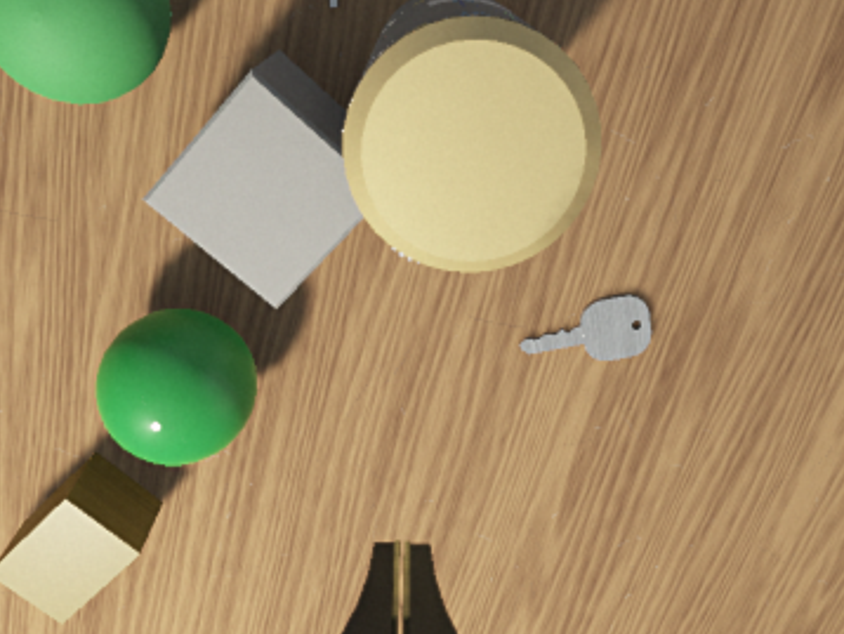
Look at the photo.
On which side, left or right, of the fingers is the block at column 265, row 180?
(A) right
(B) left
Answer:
B
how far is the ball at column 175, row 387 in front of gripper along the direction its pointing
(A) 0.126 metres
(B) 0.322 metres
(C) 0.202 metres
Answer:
A
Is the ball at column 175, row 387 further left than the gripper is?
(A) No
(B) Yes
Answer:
B
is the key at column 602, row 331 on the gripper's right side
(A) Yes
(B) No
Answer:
A
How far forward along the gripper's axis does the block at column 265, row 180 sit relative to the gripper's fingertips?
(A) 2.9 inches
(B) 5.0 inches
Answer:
B
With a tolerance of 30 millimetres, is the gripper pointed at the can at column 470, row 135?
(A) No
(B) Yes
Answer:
A
